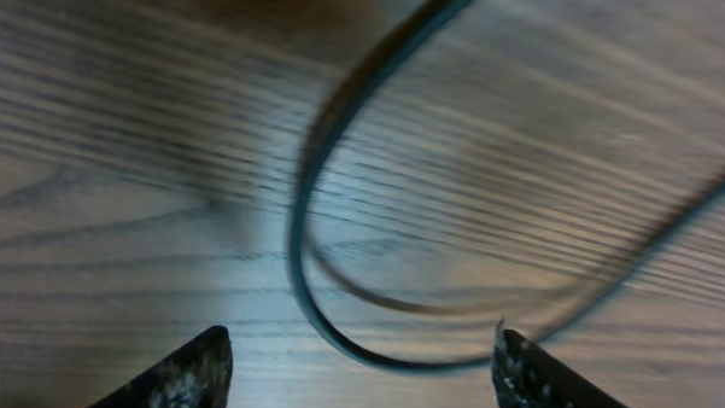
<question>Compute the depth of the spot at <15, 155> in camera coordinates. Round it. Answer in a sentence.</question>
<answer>It's 9 centimetres away.</answer>
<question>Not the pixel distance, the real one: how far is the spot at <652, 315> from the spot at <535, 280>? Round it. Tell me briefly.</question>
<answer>Roughly 5 centimetres.</answer>
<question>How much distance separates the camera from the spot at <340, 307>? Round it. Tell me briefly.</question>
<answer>Depth: 12 centimetres.</answer>
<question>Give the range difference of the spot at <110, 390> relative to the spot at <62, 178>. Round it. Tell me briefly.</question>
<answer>5 centimetres farther.</answer>
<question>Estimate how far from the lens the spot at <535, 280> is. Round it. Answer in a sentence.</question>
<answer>The depth is 12 centimetres.</answer>
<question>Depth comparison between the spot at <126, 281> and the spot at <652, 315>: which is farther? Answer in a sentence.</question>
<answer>The spot at <652, 315> sits farther back.</answer>
